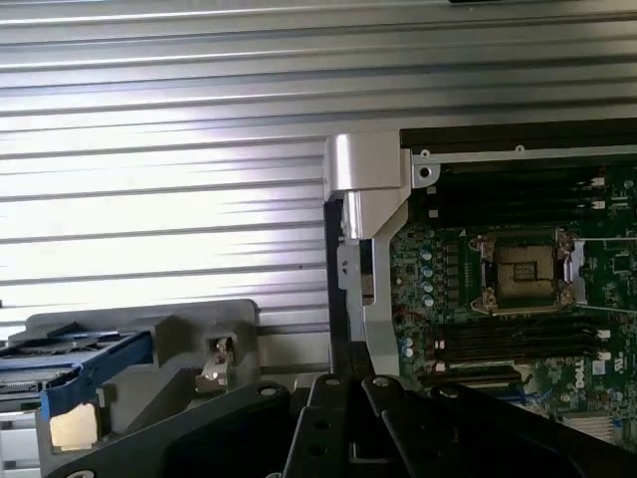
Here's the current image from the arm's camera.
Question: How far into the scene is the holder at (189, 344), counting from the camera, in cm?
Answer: 37.5 centimeters

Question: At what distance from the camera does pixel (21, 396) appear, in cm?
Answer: 22.5 centimeters

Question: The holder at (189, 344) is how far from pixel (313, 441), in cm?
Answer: 32.7 centimeters

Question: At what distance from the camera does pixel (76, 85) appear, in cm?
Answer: 37.0 centimeters

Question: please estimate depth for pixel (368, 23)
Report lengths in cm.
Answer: 36.8 centimeters

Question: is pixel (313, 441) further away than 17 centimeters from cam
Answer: No

